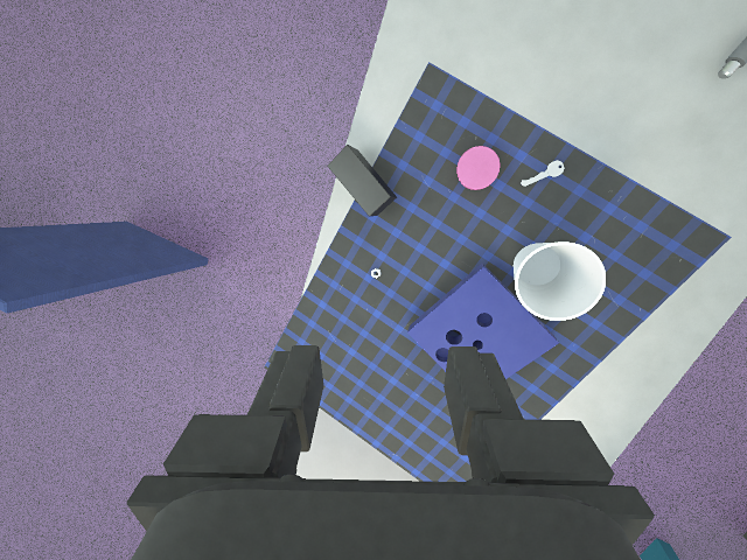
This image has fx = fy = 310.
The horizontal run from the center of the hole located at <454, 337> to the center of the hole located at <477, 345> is 34 millimetres.
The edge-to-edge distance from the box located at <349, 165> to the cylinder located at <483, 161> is 86 millimetres.
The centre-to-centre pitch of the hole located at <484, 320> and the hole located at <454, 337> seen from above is 49 millimetres.
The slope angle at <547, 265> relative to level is 0 deg.
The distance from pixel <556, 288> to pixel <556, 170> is 146 millimetres.
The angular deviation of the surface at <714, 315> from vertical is 90 deg.
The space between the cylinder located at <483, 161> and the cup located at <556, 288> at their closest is 92 millimetres.
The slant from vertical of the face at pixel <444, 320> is 90 deg.
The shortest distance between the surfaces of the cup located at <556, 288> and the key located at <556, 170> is 75 millimetres.
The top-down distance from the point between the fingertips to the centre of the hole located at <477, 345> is 149 millimetres.
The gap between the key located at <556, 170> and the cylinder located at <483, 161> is 32 millimetres.
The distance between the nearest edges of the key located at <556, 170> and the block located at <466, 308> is 111 millimetres.
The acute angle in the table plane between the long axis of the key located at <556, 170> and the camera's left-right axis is 25 deg.
